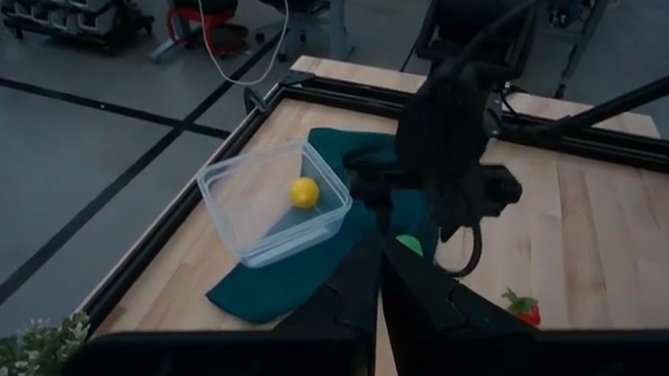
The spot at column 294, row 1 has a depth from the camera of 109.6 inches.
From the spot at column 263, row 257 to the spot at column 21, row 94 it is 118.8 inches.
The camera's distance to the spot at column 369, row 91 comes out to 31.8 inches.
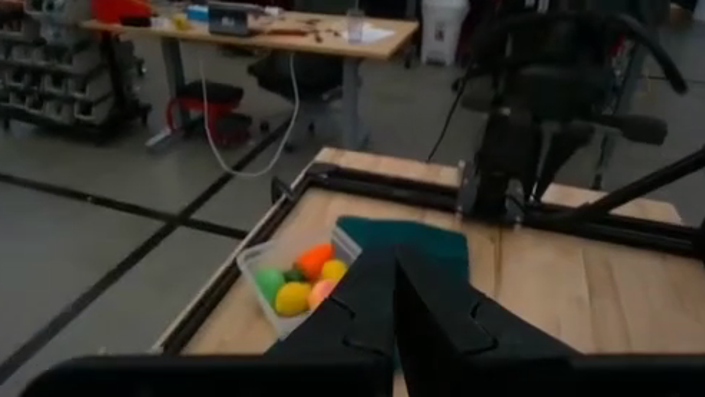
The spot at column 615, row 20 has a depth from the camera of 14.0 inches.
From the spot at column 195, row 25 to the spot at column 179, row 103 it is 30.4 inches.
The camera's distance to the spot at column 96, row 262 comes out to 87.5 inches.
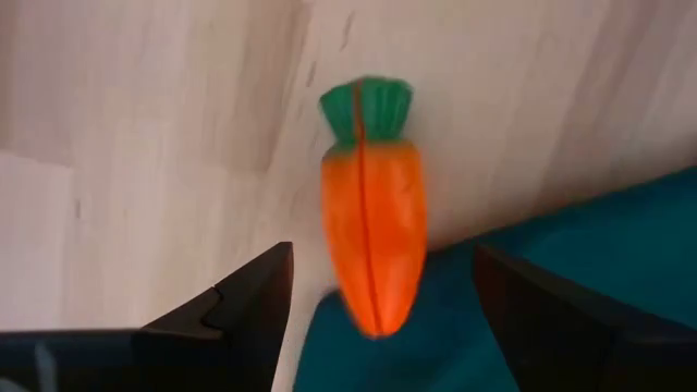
The spot at column 557, row 115 has a depth from the camera of 5.4 inches.
From the spot at column 95, row 110 to the spot at column 118, row 197 it is 1.6 inches.
The camera's distance to the spot at column 72, row 232 comes out to 6.6 inches.
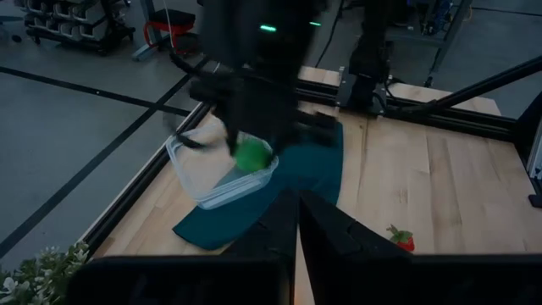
The spot at column 512, row 80 has a depth from the camera of 22.3 inches.
From the spot at column 470, row 77 to the spot at column 357, row 54 it is 106.2 inches.
The camera's distance to the spot at column 434, row 94 comes out to 31.6 inches.
